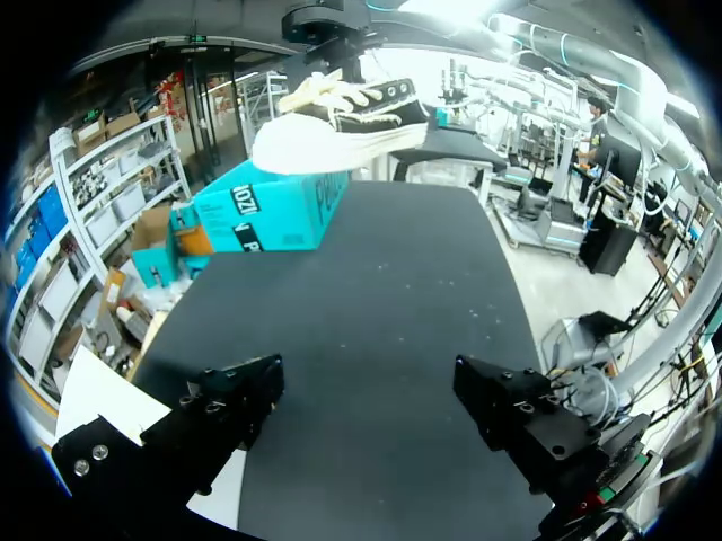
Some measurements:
### Estimate the true distance between point (x=344, y=344) and point (x=302, y=422). Answer in centimeters. Round it.
12 centimetres

### How far from the camera would you say point (x=184, y=362) is? Answer in centimeters. Round it.
29 centimetres

### distance point (x=315, y=162) and point (x=296, y=247)
Answer in centimeters. Round it.
32 centimetres

### how far away is point (x=371, y=131) from the camera in this shot
Answer in centimeters. Round it.
20 centimetres

### Depth-wise, which is further back, point (x=296, y=247) or point (x=315, y=162)?
point (x=296, y=247)

